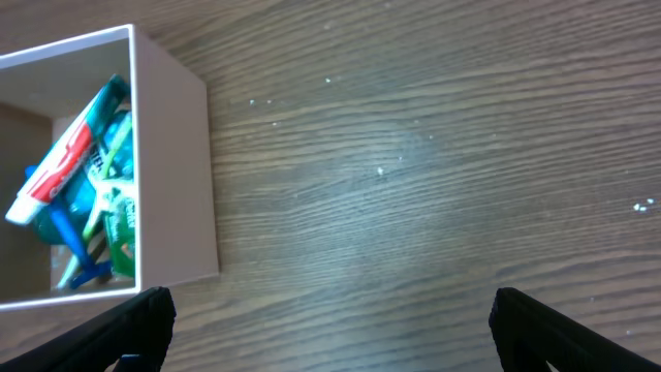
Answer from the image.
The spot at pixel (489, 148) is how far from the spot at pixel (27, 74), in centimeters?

39.3 centimeters

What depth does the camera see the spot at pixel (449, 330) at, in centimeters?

26.4 centimeters

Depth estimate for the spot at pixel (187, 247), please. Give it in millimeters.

263 millimeters

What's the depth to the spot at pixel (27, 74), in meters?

0.280 meters

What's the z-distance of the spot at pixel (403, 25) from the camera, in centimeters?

30.8 centimeters

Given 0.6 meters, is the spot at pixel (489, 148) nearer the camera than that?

yes

